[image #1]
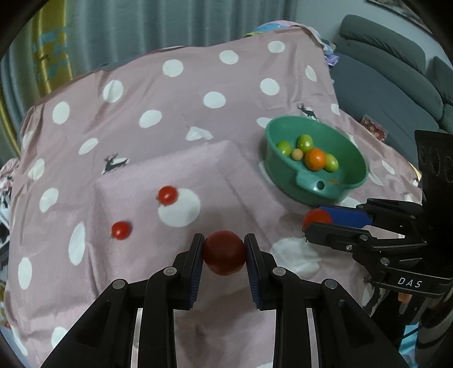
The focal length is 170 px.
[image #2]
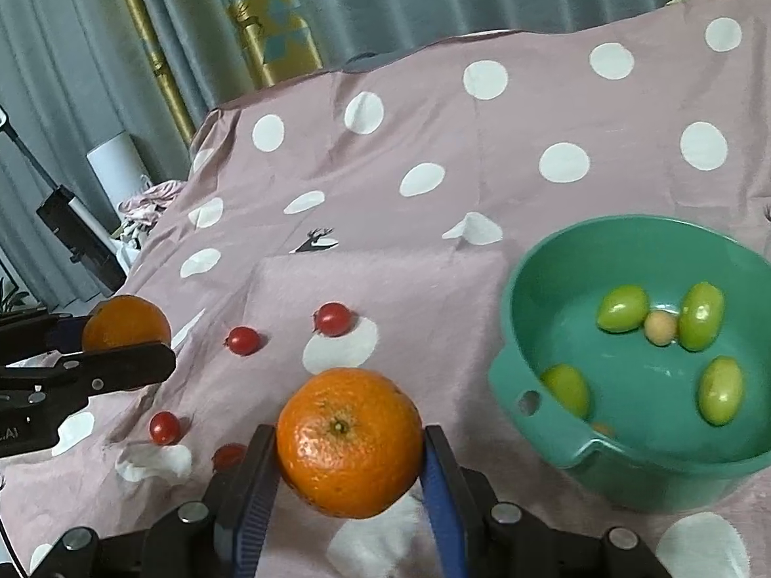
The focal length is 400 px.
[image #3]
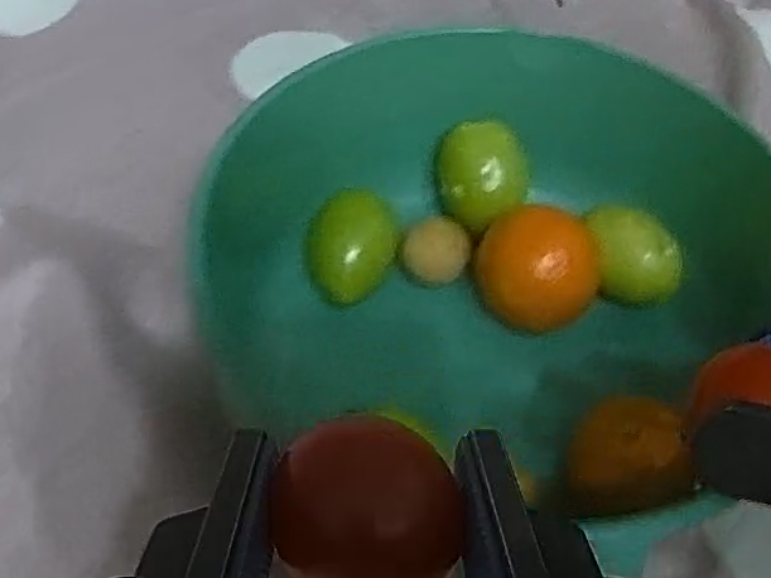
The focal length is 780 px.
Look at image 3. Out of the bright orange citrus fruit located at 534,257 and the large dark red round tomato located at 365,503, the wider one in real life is the bright orange citrus fruit.
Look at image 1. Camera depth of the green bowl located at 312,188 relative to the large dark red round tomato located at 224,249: farther.
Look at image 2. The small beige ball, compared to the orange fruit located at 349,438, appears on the right side in the image.
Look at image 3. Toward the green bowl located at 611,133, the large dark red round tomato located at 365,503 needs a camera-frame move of 99 mm right, 82 mm up and 201 mm forward.
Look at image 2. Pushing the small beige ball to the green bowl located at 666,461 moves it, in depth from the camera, closer
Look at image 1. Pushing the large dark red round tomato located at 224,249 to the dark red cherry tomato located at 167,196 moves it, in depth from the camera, farther
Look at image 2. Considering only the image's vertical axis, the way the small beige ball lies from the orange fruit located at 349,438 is up.
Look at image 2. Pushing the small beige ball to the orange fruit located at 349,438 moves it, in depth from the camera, closer
